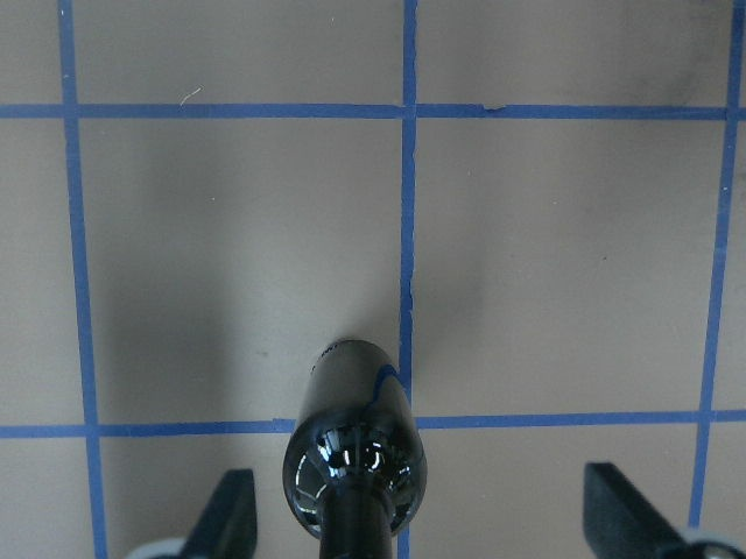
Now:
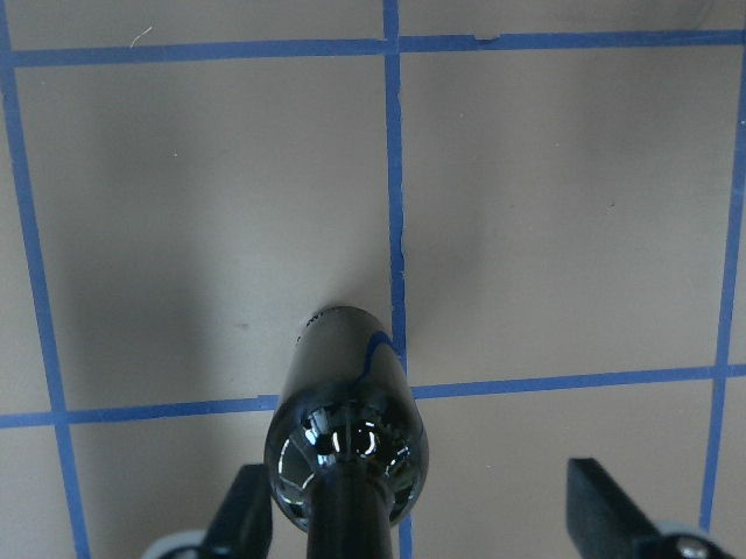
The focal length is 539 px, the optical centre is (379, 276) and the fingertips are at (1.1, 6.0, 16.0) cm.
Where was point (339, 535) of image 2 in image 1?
[347, 541]
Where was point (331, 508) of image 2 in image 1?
[341, 516]
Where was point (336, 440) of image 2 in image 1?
[347, 456]
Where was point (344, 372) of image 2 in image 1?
[355, 398]
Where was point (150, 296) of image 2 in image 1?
[182, 323]
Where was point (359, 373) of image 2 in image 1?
[369, 400]
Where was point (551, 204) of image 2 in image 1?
[549, 255]
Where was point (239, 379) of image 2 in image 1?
[257, 402]
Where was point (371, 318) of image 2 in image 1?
[380, 352]
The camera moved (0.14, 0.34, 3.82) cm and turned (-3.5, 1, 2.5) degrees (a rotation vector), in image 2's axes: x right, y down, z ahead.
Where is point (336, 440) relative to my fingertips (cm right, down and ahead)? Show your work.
Match in image 1: (347, 456)
Lens distortion: small
With the camera's turn undone = (347, 456) rotated by (3.5, -1, -2.5) degrees = (345, 422)
Shift in y = 422 - 440 = -18 px
Pixels from centre = 422 - 276 = 146 px
Depth = (focal length * move down - pixels from centre * move ahead) / shift = (539 * 0.34 - 146 * 3.82) / (-18) = (183.26 - 557.72) / (-18) = -374.46 / (-18) = 20.8 cm
Right of the camera = (x - centre x) * depth / focal length = (336 - 379) * 20.8 / 539 = -1.7 cm
Down from the camera = (y - centre y) * depth / focal length = (440 - 276) * 20.8 / 539 = 6.3 cm
From the fingertips = (right, down, depth) - fingertips = (-1.7, 6.3, 20.8) - (1.1, 6.0, 16.0) = (-2.8, 0.3, 4.8) cm
Is that point where the fingertips would close? no
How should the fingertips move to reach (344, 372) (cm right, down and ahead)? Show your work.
Match in image 1: (355, 398)
Lens distortion: small
With the camera's turn undone = (355, 398) rotated by (3.5, -1, -2.5) degrees = (350, 365)
Shift in y = 365 - 372 = -7 px, too small to triangulate
Depth by eye ≈ 25.0 cm
Right of the camera = (x - centre x) * depth / focal length = (344 - 379) * 25.0 / 539 = -1.6 cm
Down from the camera = (y - centre y) * depth / focal length = (372 - 276) * 25.0 / 539 = 4.5 cm
From the fingertips = (right, down, depth) - fingertips = (-1.6, 4.5, 25.0) - (1.1, 6.0, 16.0) = (-2.7, -1.5, 9.0) cm
Is that point where the fingertips would close? no
